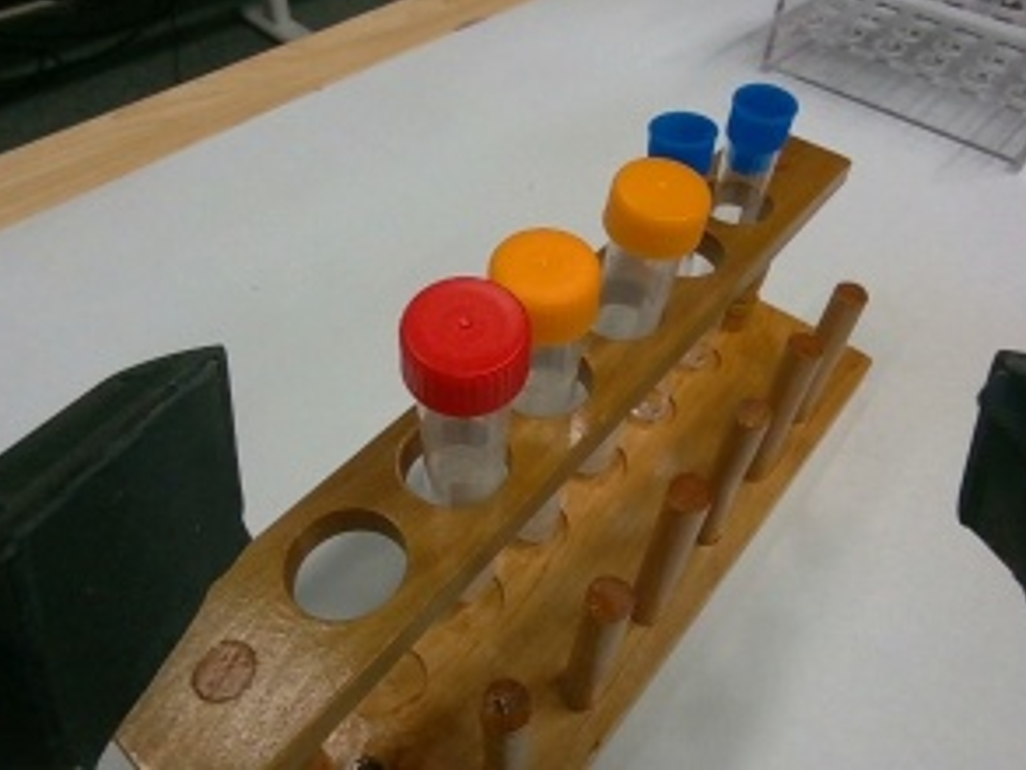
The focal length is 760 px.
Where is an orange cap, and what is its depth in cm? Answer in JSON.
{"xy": [541, 267], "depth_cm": 13.7}
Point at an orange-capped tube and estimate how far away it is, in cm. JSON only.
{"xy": [660, 201], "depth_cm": 15.4}
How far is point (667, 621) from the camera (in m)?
0.208
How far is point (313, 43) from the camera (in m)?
0.506
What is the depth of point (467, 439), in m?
0.128
